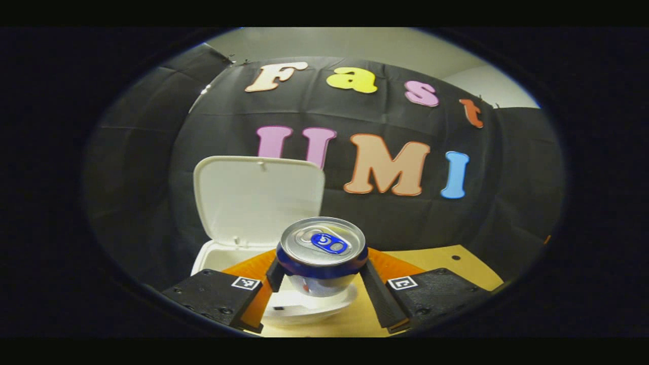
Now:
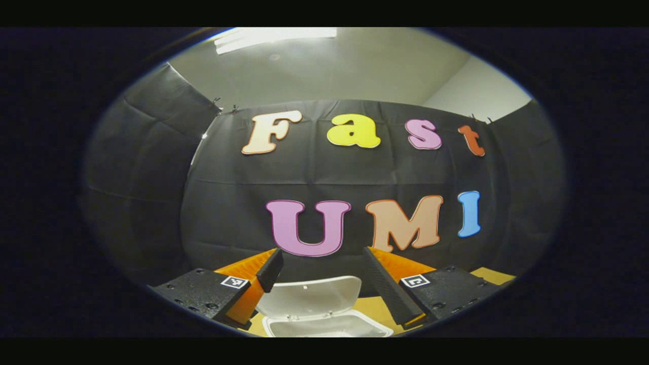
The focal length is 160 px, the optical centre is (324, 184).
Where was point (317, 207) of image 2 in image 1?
[304, 132]
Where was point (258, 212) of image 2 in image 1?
[248, 138]
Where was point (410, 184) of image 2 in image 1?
[399, 127]
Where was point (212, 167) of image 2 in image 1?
[213, 101]
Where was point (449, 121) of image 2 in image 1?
[452, 91]
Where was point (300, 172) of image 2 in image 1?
[295, 103]
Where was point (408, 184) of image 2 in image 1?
[397, 127]
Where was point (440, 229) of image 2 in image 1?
[423, 180]
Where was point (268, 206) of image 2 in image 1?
[259, 131]
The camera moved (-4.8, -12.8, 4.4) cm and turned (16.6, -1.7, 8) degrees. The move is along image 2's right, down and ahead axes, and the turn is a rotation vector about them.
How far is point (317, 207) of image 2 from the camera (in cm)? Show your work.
Same point in image 1: (304, 132)
Lens distortion: too large to triangulate
Estimated depth ≈ 60.3 cm
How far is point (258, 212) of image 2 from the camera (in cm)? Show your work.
Same point in image 1: (248, 138)
Lens distortion: too large to triangulate
Estimated depth ≈ 61.8 cm
